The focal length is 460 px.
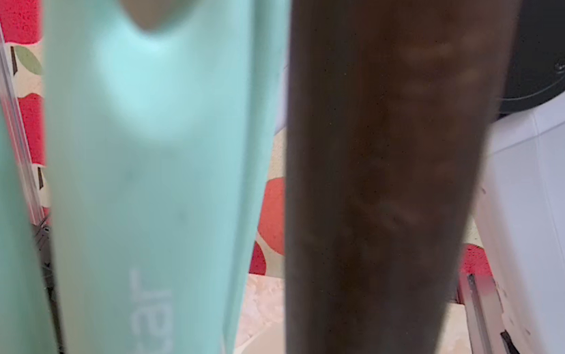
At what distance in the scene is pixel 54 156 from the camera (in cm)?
4.9

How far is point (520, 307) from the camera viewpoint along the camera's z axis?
0.317m

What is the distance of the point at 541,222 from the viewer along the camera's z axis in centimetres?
29.2

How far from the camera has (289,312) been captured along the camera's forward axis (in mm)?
69

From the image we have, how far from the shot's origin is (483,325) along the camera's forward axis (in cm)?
63.0

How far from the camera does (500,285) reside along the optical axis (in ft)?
1.065

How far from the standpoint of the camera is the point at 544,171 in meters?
0.281
